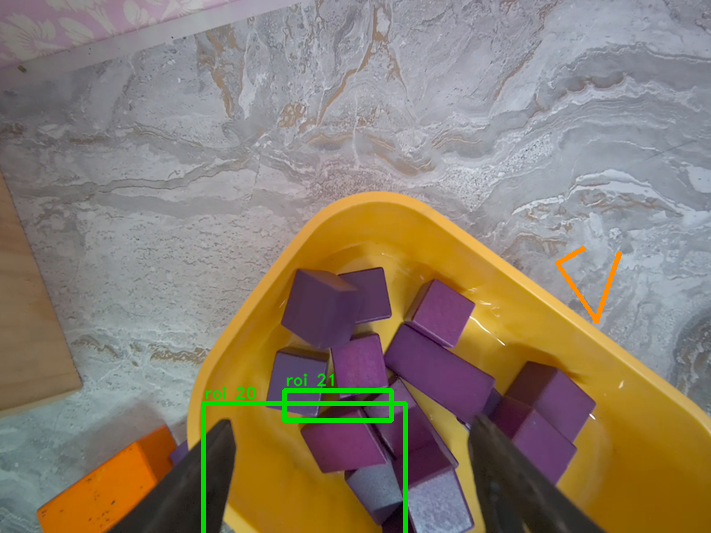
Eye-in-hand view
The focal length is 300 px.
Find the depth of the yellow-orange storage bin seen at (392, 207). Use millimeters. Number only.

157

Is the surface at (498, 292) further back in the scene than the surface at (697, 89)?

No.

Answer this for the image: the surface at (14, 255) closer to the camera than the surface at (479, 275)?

No.

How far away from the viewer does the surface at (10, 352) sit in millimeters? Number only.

164

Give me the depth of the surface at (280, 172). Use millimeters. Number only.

223

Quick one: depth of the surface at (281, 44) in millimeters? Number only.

239

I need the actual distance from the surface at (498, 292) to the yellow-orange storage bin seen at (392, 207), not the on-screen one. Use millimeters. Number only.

74

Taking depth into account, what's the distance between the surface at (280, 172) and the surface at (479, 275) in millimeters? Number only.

154

